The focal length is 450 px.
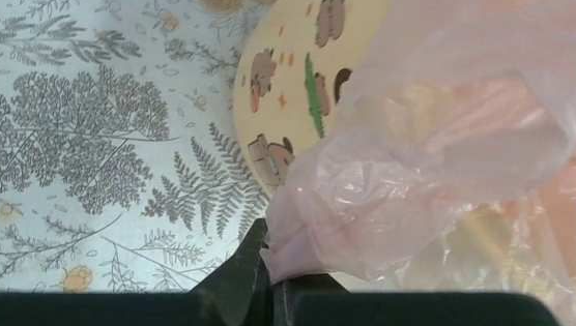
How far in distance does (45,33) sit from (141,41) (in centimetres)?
6.5

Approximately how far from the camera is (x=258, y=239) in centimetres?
11.9

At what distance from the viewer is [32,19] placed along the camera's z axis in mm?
305

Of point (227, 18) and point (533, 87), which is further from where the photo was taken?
point (227, 18)

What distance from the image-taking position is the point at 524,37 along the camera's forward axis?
0.378 ft

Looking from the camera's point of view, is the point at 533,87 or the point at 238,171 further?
the point at 238,171

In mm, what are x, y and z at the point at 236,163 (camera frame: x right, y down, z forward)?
(-42, 0, 365)

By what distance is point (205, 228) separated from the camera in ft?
1.15

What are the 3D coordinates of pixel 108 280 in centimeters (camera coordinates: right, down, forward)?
(-13.0, 8.6, 31.9)

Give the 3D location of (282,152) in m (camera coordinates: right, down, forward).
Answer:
(-0.003, -0.006, 0.267)

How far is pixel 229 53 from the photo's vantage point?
1.200 feet

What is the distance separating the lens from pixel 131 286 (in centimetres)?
32.5

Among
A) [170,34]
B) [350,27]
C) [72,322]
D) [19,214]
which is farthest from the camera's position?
[170,34]

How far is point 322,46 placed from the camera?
0.657 feet

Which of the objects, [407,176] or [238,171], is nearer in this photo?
[407,176]

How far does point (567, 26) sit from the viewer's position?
0.12 meters

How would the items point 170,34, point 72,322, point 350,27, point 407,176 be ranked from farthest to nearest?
point 170,34, point 350,27, point 407,176, point 72,322

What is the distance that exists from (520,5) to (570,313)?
123 millimetres

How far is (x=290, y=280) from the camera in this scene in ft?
0.30

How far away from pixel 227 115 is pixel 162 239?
11.1 centimetres

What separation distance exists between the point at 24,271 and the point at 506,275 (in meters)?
0.29

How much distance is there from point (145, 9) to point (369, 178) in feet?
0.95

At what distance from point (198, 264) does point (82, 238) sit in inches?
3.45
